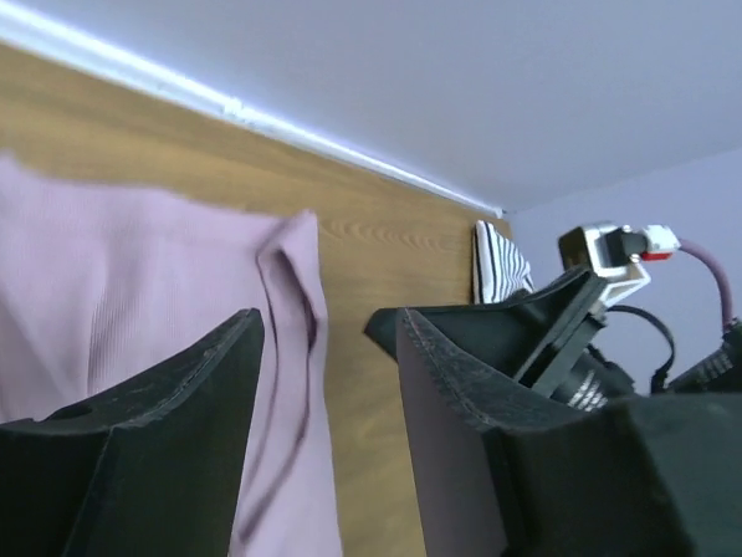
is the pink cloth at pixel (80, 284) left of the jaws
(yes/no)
yes
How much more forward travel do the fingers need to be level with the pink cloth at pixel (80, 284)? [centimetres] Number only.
6.3
